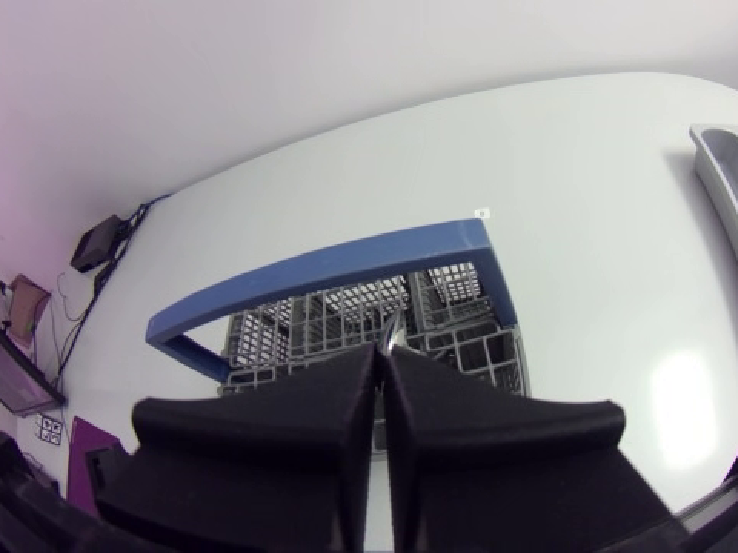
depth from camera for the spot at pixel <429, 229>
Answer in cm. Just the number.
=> 14.0
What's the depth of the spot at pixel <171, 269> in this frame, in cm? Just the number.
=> 58.9
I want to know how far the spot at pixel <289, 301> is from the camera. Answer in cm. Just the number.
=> 27.4
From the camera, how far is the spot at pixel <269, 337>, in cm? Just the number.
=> 27.3
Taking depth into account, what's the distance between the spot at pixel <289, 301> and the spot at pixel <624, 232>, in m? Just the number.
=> 0.346
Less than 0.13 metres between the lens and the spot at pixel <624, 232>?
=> Nope
